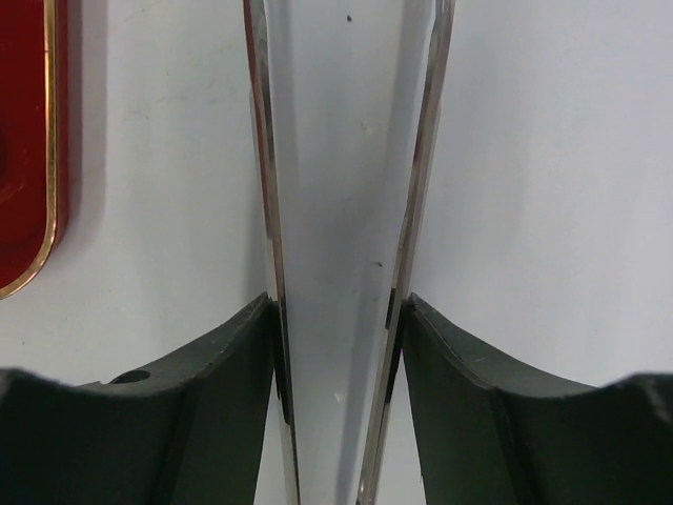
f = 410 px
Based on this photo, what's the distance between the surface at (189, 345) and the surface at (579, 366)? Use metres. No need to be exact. roughly 0.15 m
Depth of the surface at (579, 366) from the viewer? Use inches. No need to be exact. Somewhere near 7 in.
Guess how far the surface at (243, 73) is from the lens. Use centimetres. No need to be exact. Roughly 14 cm from the viewpoint.
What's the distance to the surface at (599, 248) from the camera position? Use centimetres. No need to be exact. It's about 16 cm away.
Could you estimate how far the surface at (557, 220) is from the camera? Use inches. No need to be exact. Somewhere near 6 in.
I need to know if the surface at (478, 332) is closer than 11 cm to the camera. Nope.
